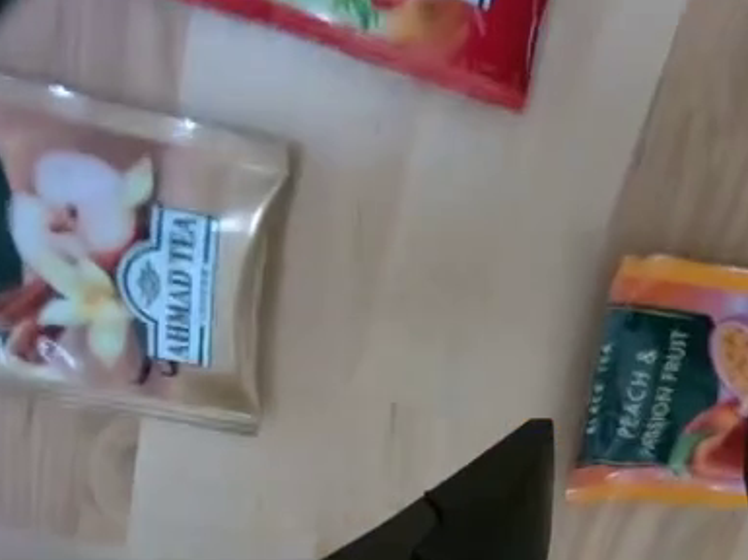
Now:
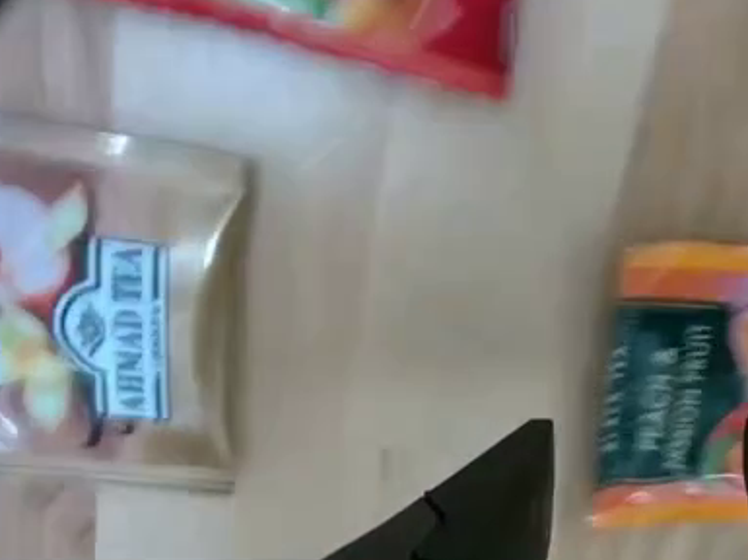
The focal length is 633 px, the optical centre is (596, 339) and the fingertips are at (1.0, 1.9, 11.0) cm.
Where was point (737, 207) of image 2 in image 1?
[721, 227]
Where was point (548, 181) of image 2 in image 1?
[555, 190]
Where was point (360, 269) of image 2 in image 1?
[382, 251]
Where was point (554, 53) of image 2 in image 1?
[569, 74]
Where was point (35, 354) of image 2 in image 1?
[100, 301]
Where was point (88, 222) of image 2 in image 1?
[153, 192]
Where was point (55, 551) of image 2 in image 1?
[102, 472]
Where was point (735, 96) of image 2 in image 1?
[728, 125]
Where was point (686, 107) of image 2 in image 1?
[684, 132]
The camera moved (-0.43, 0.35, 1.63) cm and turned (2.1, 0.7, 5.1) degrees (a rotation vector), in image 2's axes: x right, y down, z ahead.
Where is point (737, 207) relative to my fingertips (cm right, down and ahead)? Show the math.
Match in image 1: (721, 227)
Lens distortion: small
Without the rotation = (721, 227) rotated by (-2.1, -0.7, -5.1) degrees = (703, 241)
Parallax in x = 703 - 737 = -34 px
Pixels from centre = 703 - 596 = 107 px
Depth = (focal length · move right - pixels from centre · move ahead) / parallax = (633 · (-0.43) - 107 · 1.63) / (-34) = (-272.19 - 174.41) / (-34) = -446.6 / (-34) = 13.1 cm
Right of the camera = (x - centre x) · depth / focal length = (737 - 596) · 13.1 / 633 = 2.9 cm
Down from the camera = (y - centre y) · depth / focal length = (207 - 339) · 13.1 / 633 = -2.7 cm
From the fingertips = (right, down, depth) - fingertips = (2.9, -2.7, 13.1) - (1.0, 1.9, 11.0) = (1.9, -4.6, 2.1) cm
If I closed now, would that point be between the fingertips? no
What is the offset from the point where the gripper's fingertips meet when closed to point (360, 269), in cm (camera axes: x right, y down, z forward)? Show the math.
Match in image 1: (382, 251)
Lens distortion: small
Without the rotation = (382, 251) rotated by (-2.1, -0.7, -5.1) degrees = (368, 294)
Parallax in y = 294 - 269 = 25 px
Pixels from centre = 294 - 339 = -45 px
Depth = (focal length · move down - pixels from centre · move ahead) / parallax = (633 · 0.35 - (-45) · 1.63) / 25 = (221.55 - (-73.35)) / 25 = 294.9 / 25 = 11.8 cm
Right of the camera = (x - centre x) · depth / focal length = (360 - 596) · 11.8 / 633 = -4.4 cm
Down from the camera = (y - centre y) · depth / focal length = (269 - 339) · 11.8 / 633 = -1.3 cm
From the fingertips = (right, down, depth) - fingertips = (-4.4, -1.3, 11.8) - (1.0, 1.9, 11.0) = (-5.4, -3.2, 0.8) cm
If I closed now, would that point be between the fingertips? no
